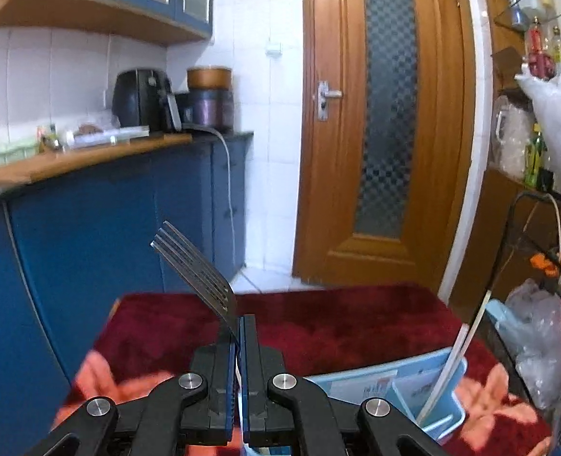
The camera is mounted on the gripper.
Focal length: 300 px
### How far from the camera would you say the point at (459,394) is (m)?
~0.284 m

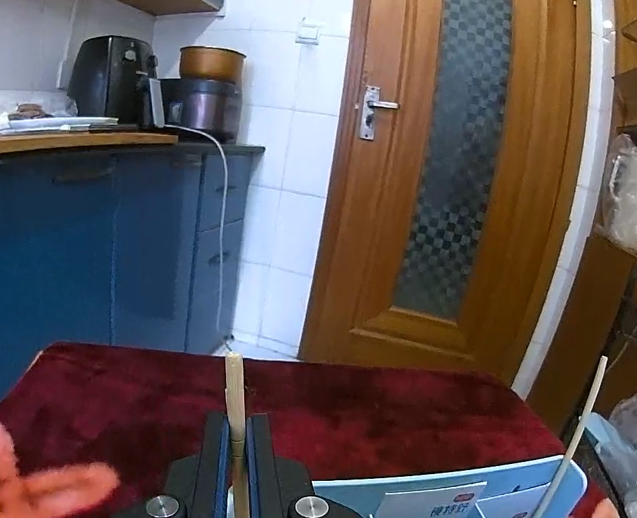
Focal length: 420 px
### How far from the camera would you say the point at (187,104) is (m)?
~1.227 m

